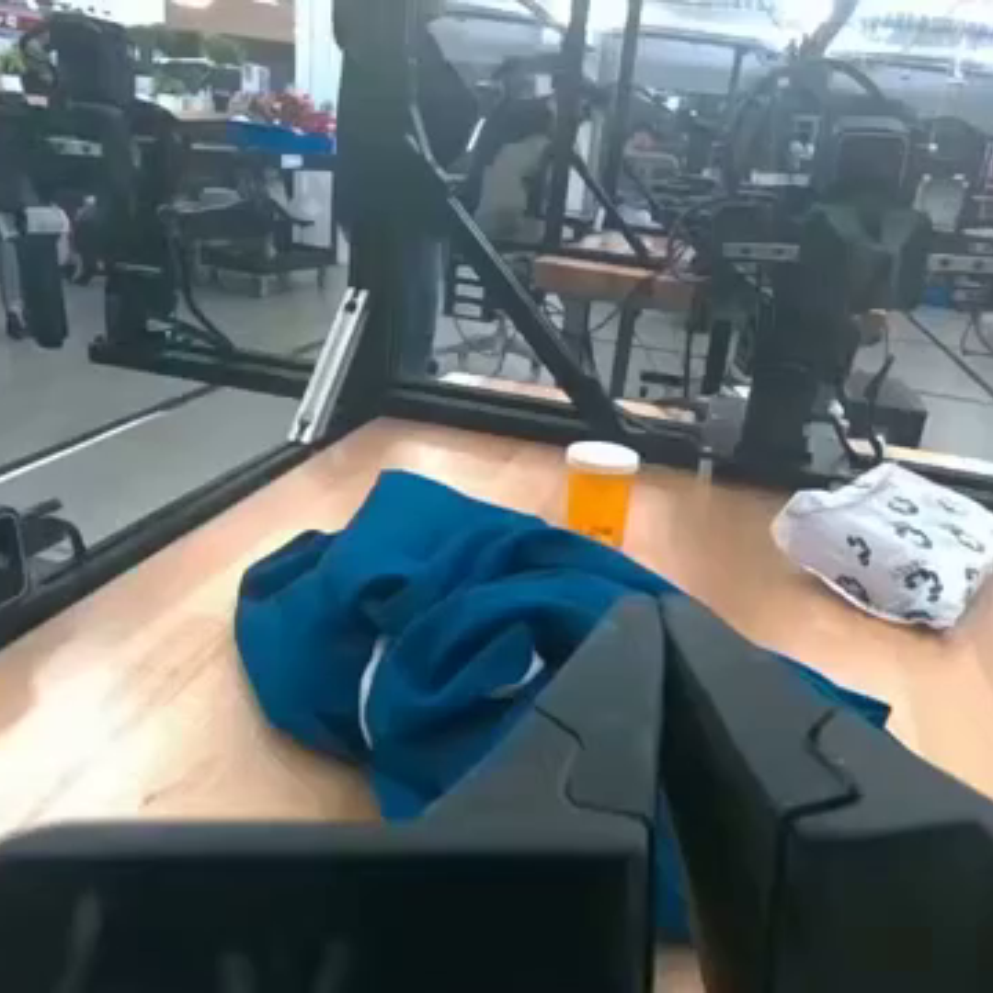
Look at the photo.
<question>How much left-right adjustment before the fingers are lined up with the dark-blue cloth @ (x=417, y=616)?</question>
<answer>left: 6.6 cm</answer>
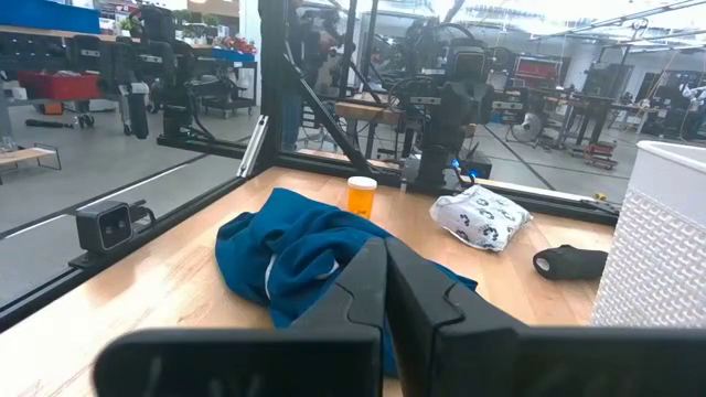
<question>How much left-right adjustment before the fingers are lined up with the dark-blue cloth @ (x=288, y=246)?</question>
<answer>left: 6.6 cm</answer>
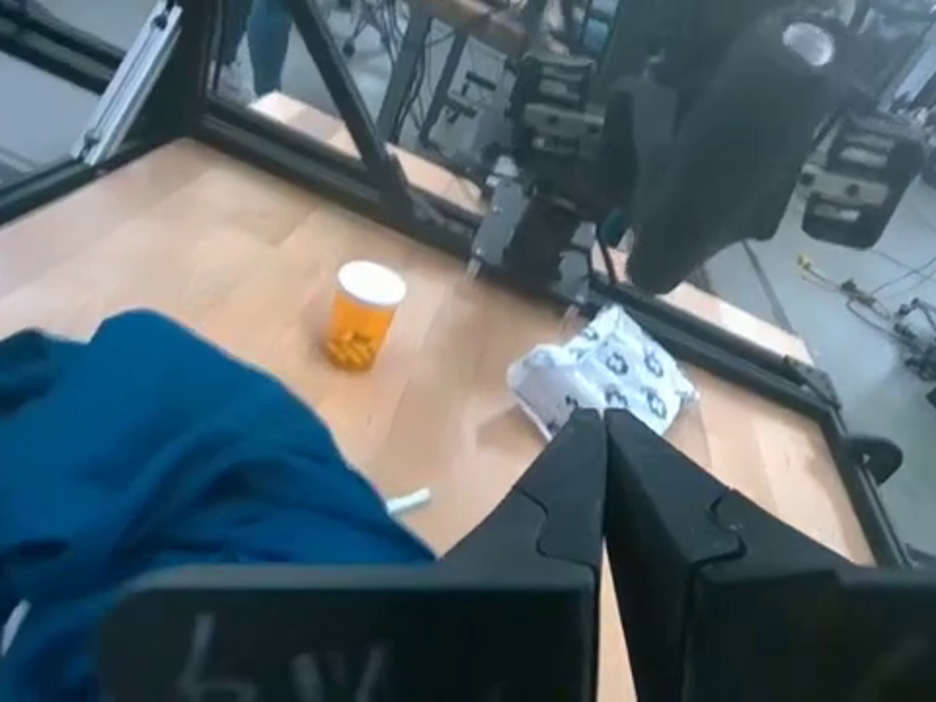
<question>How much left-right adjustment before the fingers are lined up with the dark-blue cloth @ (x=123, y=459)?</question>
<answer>left: 16.7 cm</answer>
